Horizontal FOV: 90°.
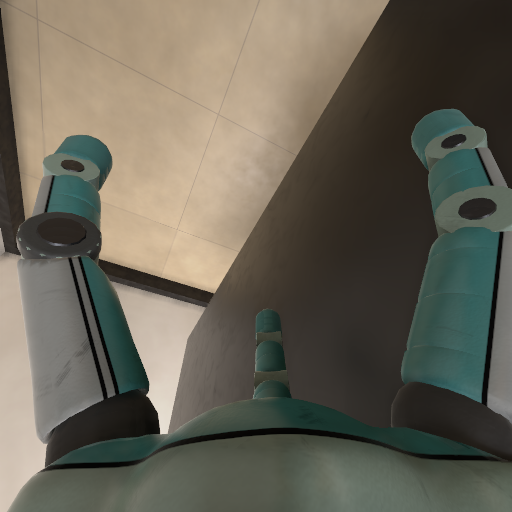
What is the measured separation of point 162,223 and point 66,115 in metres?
0.556

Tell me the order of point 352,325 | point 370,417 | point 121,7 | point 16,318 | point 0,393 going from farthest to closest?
1. point 16,318
2. point 0,393
3. point 121,7
4. point 352,325
5. point 370,417

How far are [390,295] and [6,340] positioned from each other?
148.5cm

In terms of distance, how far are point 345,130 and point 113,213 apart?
129.0cm

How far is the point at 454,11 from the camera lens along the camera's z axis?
0.566 feet

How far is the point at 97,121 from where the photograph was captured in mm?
994

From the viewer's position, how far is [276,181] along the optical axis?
1165mm

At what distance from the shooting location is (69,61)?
870 mm

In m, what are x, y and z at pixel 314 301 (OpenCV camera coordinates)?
(0.048, 0.037, 0.209)

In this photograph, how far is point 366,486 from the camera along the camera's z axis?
24mm

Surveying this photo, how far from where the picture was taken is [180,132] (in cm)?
102.3

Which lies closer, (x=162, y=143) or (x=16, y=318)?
(x=162, y=143)

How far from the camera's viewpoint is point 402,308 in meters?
0.134

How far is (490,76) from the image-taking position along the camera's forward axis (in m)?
0.132

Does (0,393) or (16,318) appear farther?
(16,318)

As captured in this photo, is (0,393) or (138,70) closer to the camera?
(138,70)

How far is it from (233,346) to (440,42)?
0.356m

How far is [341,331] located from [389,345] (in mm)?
38

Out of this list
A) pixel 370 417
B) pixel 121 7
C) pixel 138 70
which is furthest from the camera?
pixel 138 70

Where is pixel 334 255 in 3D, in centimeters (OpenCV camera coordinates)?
(6.3, 0.0, 20.5)

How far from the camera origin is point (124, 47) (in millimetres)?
847

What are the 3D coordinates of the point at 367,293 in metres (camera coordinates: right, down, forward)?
(0.069, 0.023, 0.159)
